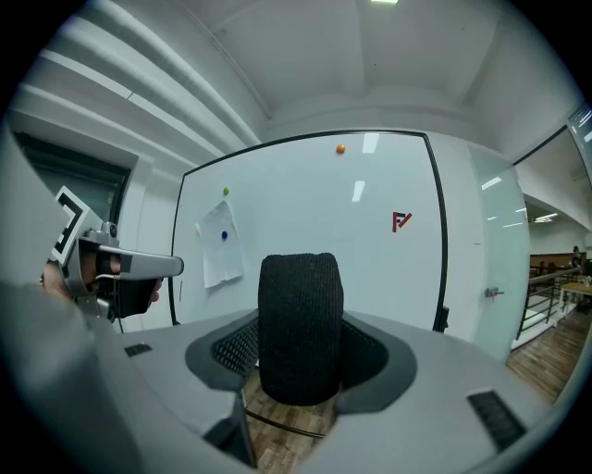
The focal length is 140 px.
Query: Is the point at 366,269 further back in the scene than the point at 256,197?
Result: Nope.
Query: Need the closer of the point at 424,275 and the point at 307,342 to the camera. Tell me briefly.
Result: Looks like the point at 307,342.
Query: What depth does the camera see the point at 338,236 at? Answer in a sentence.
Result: That's 38.8 centimetres.
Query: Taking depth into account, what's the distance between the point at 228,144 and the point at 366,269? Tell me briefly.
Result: About 114.7 centimetres, straight-line.
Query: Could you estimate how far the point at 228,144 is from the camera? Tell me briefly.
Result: Around 84.1 centimetres.
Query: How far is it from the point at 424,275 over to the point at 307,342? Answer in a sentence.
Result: It comes to 41.2 centimetres.
